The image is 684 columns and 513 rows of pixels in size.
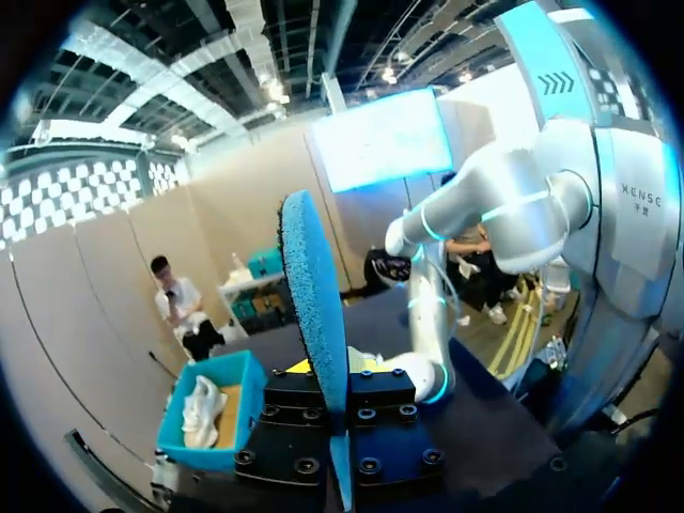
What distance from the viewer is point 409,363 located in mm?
382

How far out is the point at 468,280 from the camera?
173.4 centimetres

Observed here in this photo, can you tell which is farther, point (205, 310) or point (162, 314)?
point (205, 310)

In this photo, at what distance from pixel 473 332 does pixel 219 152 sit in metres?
7.23

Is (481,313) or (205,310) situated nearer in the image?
(481,313)

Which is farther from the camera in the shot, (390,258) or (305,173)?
(305,173)

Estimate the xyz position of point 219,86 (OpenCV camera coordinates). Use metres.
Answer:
(-2.723, -3.961, 3.384)

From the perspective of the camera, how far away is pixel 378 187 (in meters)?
2.07

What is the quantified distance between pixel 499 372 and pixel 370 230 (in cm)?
172.7

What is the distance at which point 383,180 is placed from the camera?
171.1 centimetres

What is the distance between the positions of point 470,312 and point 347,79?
20.365 feet

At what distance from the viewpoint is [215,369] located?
65.7 cm

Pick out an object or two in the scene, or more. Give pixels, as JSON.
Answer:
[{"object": "insole", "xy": [315, 310]}]

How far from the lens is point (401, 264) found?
5.419 feet

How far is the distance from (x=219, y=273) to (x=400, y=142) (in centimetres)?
238.8

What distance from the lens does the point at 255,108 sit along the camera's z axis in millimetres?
4936

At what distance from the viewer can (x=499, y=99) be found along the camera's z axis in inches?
67.57

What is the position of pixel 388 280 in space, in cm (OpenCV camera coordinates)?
(36.3, 14.3, 168.1)
